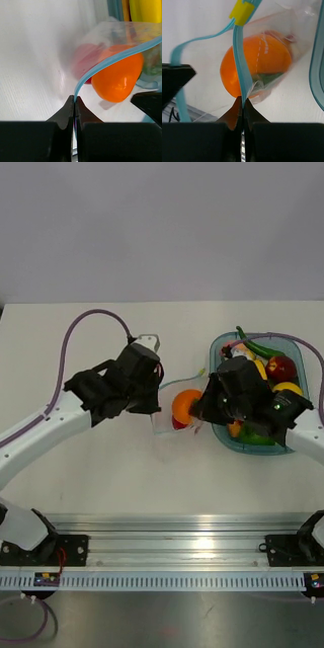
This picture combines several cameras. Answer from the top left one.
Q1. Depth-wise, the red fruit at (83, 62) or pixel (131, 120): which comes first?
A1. the red fruit at (83, 62)

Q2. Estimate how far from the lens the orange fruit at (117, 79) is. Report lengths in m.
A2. roughly 0.163 m

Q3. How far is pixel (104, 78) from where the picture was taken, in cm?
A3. roughly 16.8 cm

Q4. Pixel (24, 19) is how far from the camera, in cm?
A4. roughly 28.4 cm

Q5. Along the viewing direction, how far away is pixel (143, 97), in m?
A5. roughly 0.161 m

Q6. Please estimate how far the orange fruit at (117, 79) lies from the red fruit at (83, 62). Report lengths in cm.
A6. roughly 17.7 cm

